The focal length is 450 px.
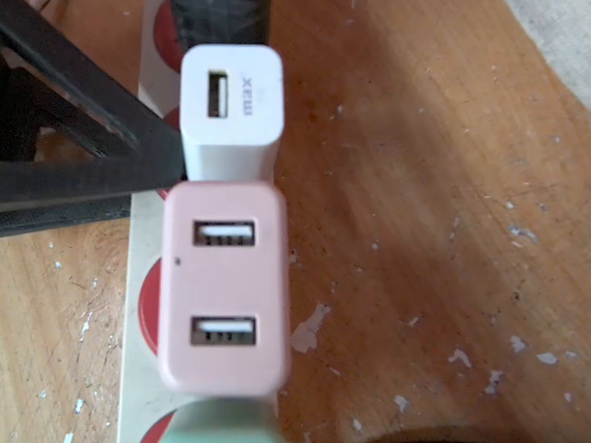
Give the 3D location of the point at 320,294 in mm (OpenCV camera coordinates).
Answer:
(7, 25, 166)

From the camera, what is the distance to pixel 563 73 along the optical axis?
0.531ft

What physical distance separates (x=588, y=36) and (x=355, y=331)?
0.369ft

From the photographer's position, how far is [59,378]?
0.605ft

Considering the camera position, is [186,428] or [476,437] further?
[476,437]

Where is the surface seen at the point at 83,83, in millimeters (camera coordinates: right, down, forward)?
(-61, -37, 121)

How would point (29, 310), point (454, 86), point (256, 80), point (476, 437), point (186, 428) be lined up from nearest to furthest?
point (186, 428) < point (256, 80) < point (476, 437) < point (454, 86) < point (29, 310)

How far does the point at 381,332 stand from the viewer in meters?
0.160

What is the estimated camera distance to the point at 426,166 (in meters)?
0.168

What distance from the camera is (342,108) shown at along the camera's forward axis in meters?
0.179

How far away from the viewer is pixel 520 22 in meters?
0.165

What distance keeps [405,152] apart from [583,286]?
0.215 feet

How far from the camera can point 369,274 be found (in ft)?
0.540

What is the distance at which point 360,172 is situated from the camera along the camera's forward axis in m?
0.172

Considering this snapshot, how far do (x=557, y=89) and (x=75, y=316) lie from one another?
7.91 inches

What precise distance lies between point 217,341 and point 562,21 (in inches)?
5.80

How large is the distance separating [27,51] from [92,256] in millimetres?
98

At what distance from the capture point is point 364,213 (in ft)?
0.554

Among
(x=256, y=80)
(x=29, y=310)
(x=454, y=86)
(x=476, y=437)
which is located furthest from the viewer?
(x=29, y=310)

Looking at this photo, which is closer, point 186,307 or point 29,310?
point 186,307

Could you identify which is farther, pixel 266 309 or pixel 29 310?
pixel 29 310

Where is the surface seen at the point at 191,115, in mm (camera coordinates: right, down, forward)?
(-24, -22, 100)

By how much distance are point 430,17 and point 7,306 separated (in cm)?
21.8
